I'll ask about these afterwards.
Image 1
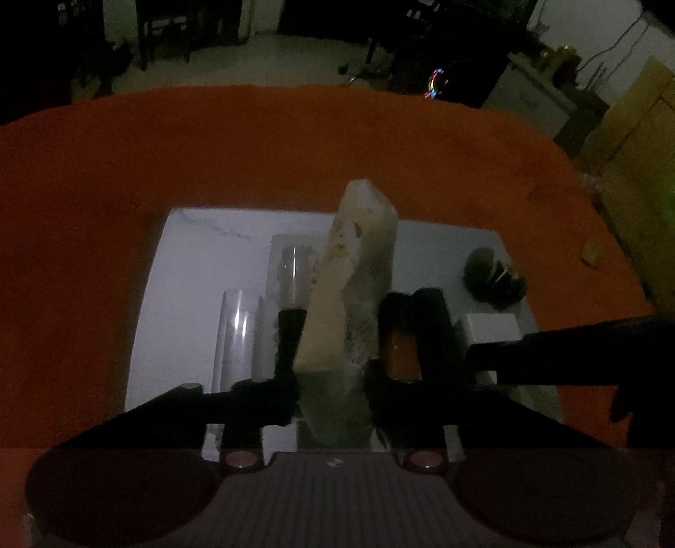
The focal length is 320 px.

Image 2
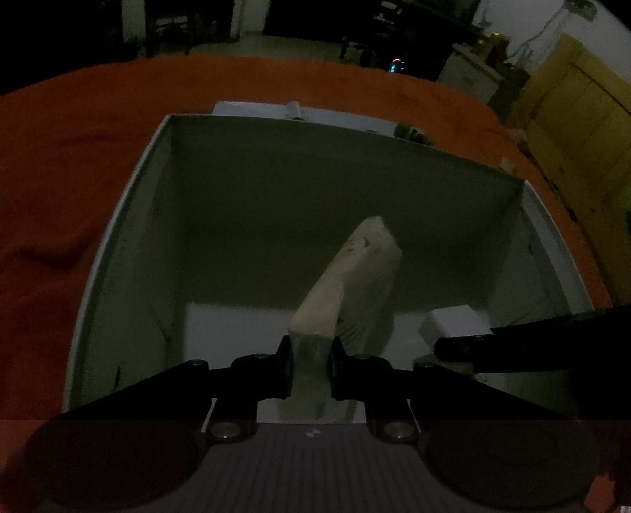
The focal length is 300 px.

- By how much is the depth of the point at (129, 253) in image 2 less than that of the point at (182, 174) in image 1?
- 16.9 cm
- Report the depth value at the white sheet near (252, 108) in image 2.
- about 38.4 cm
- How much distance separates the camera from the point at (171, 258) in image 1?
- about 23.3 cm
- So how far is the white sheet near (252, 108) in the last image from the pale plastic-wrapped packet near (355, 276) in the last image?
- about 36.0 cm
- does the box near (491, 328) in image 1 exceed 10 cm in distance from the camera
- yes
